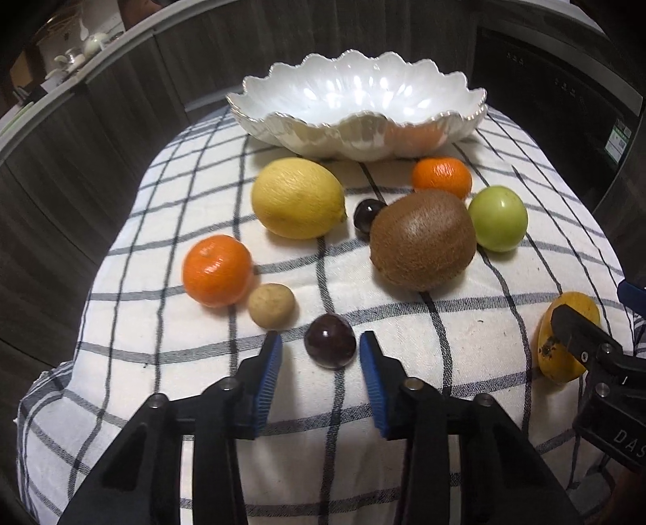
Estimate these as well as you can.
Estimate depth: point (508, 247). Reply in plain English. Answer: Depth: 137 mm.
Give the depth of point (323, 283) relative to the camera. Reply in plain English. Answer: 156 mm from the camera.
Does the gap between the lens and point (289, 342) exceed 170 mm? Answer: No
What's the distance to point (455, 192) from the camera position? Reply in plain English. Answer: Approximately 153 mm.
